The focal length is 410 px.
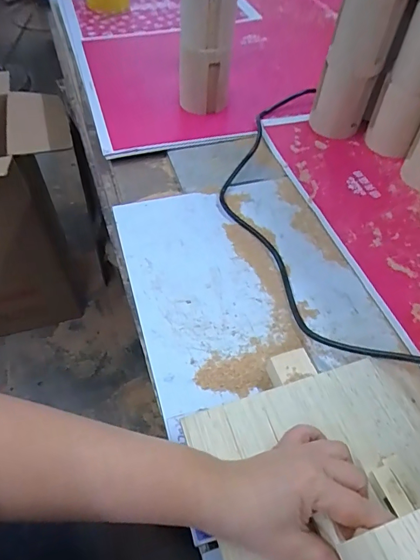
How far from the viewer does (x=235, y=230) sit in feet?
1.743

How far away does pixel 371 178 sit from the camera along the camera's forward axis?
61.6cm

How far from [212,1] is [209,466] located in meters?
0.612

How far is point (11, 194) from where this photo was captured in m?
0.865

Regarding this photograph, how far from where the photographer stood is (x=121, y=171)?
2.003ft

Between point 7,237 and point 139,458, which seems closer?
point 139,458

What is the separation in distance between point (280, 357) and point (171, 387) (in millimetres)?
108

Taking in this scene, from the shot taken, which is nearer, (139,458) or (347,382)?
(139,458)

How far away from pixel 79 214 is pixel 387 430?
1.281 m

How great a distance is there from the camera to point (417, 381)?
37.7cm

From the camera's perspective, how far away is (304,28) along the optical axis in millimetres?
967

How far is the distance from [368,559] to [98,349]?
1032 mm

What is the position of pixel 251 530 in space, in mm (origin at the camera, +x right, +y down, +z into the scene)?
(26, 158, 257)

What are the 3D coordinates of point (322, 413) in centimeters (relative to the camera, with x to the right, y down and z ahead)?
(9.7, 11.6, 35.8)

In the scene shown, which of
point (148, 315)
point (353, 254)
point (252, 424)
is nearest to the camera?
point (252, 424)

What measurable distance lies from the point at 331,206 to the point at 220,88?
0.925 feet

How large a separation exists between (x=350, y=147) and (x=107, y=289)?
882 mm

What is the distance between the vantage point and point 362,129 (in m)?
0.675

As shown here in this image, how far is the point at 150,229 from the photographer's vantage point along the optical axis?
20.74 inches

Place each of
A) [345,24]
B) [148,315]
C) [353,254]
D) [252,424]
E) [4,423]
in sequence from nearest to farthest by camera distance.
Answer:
1. [4,423]
2. [252,424]
3. [148,315]
4. [353,254]
5. [345,24]

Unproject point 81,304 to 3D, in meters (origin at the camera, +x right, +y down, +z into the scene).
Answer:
(-0.391, 0.074, 1.244)

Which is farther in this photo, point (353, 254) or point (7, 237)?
point (7, 237)

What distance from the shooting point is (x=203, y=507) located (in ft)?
0.846
